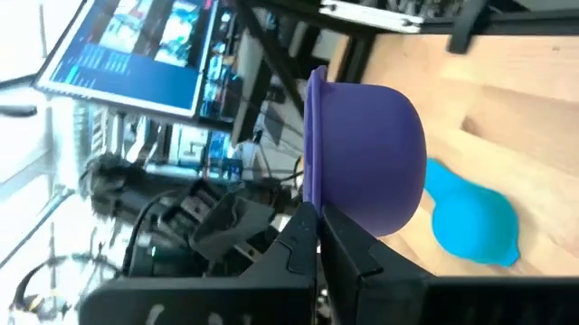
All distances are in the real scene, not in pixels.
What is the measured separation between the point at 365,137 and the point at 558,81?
208mm

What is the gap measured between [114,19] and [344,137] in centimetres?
111.3

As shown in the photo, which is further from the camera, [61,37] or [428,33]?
[61,37]

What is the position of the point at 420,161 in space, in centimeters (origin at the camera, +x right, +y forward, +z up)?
(5.1, 11.7, 0.2)

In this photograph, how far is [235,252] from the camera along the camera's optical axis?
9.74 inches

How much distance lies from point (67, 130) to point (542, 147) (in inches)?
204.85

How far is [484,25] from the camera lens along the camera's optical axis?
290mm

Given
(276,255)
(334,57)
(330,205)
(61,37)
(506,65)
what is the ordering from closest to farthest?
(276,255) → (330,205) → (506,65) → (334,57) → (61,37)

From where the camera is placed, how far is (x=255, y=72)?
0.821 meters

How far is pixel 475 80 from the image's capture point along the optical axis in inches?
11.36

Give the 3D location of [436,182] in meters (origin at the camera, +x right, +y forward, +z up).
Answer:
(0.151, 0.304, -0.018)

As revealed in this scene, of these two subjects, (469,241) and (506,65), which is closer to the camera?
(469,241)

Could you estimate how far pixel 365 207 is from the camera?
0.374 feet

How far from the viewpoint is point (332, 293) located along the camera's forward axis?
83 millimetres

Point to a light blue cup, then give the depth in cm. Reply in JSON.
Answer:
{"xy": [470, 221], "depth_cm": 23.2}

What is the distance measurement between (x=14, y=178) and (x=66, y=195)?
587 millimetres

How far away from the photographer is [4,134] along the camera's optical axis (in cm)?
340.0

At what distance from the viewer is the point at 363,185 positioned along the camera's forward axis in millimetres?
111
